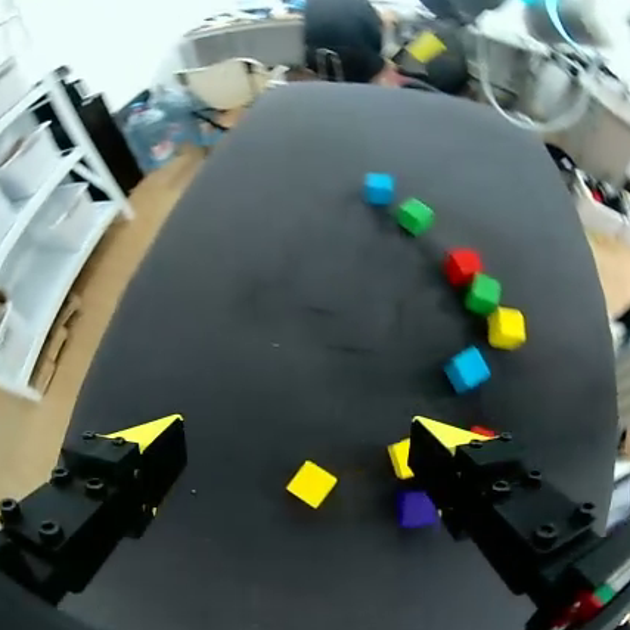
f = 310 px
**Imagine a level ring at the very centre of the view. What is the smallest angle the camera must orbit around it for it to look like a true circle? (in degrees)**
~27°

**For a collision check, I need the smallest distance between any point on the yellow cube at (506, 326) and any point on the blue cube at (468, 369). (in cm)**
~3cm

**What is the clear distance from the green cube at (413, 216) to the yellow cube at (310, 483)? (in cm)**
~28cm

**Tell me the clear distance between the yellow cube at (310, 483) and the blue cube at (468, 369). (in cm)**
~14cm

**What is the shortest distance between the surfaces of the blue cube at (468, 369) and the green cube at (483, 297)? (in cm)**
~5cm

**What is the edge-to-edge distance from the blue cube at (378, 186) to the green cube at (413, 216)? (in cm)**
~3cm

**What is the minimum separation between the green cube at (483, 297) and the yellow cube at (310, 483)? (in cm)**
~22cm

